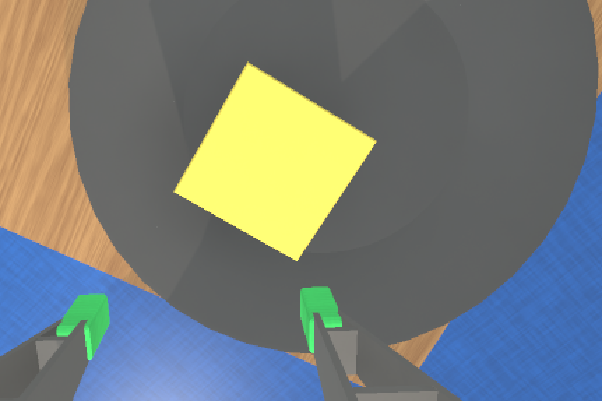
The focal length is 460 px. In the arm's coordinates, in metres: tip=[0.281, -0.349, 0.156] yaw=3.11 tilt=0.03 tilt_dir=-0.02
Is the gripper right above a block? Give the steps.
Block: pixel (274, 162)
Where the gripper would land: (224, 202)
Offset right in the image ≈ 0.022 m
Offset up in the image ≈ 0.029 m
Image right, in the arm's axes = (cos(yaw), sin(yaw)) = (cos(3.11), sin(3.11)) = (-1.000, 0.032)
Image up, in the arm's axes = (-sin(yaw), cos(yaw)) = (-0.032, -1.000)
Move = offset right × image right + offset up × image up = 0.022 × (-1.000, 0.032) + 0.029 × (-0.032, -1.000) = (-0.023, -0.028) m
Goal = tip + move = (0.281, -0.349) + (-0.023, -0.028) = (0.258, -0.377) m
Distance to move = √((-0.023)² + (-0.028)²) = 0.036 m
Lined up (within 0.02 m)? 0.036 ≥ 0.02, so no
